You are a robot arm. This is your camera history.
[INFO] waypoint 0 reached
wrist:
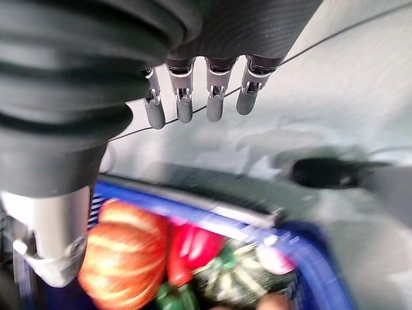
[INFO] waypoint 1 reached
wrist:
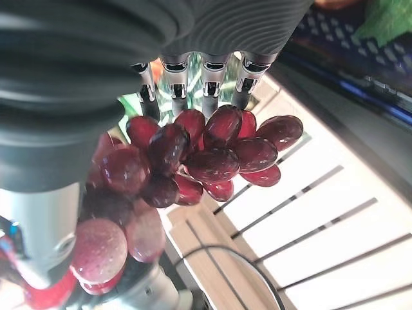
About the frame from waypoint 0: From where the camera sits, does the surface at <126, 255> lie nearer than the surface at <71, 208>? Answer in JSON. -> {"result": false}
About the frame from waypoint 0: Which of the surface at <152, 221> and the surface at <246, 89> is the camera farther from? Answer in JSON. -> {"result": "surface at <152, 221>"}
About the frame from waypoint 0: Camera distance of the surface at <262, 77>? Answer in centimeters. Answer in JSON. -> {"result_cm": 13.5}
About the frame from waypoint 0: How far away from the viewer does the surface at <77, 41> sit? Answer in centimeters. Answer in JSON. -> {"result_cm": 3.9}
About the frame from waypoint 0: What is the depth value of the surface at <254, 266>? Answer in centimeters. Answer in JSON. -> {"result_cm": 35.4}
